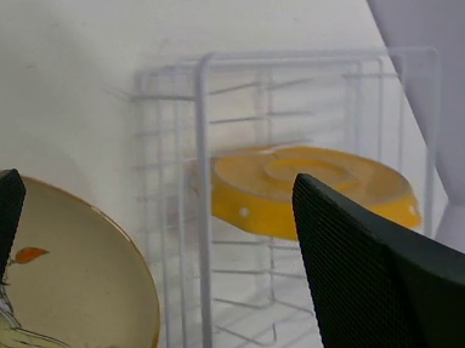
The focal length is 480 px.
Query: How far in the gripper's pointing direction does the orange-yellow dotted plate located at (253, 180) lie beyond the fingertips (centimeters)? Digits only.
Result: 13.9
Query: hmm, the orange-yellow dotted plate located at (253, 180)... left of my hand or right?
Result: right
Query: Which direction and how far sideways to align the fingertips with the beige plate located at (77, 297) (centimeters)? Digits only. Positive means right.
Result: -5.5
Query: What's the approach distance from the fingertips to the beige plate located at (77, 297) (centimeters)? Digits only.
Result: 2.1
